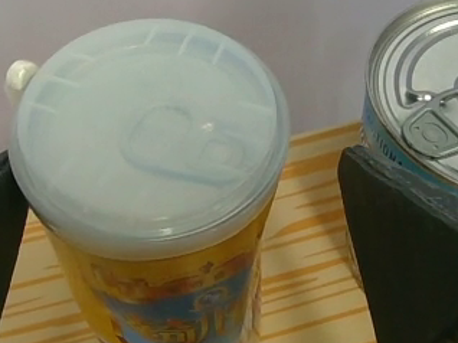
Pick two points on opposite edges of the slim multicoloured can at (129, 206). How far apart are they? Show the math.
Real size ≈ 5.6 cm
Endpoints: (23, 191), (263, 226)
Apparent size = √((263 - 23)² + (226 - 191)²) = 243 px
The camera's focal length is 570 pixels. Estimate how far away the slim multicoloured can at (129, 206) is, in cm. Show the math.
Distance = focal length × real size / apparent size = 570 × 5.6 / 243 = 13.1 cm
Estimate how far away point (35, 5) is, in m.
0.361
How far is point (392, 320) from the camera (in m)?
0.113
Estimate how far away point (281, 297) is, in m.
0.243
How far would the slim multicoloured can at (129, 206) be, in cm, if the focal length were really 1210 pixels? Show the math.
Distance = focal length × real size / apparent size = 1210 × 5.6 / 243 = 27.9 cm
